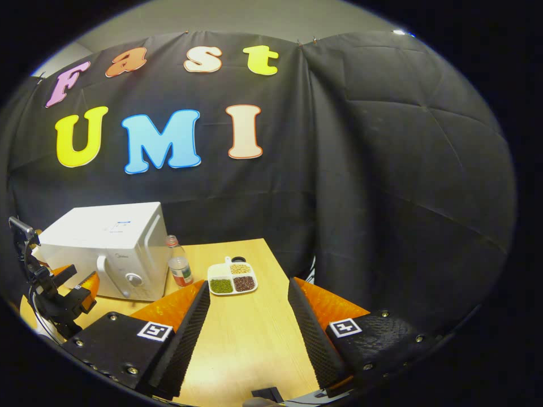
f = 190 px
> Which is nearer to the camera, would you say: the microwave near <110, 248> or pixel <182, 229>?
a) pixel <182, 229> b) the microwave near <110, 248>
b)
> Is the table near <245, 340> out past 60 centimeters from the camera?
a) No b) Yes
a)
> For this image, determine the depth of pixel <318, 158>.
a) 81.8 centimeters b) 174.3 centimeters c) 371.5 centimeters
a)
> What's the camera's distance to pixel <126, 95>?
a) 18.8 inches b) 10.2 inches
a)
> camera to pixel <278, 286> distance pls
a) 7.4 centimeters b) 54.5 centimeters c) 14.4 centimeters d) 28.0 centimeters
b)
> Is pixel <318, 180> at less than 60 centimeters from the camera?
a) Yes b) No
b)
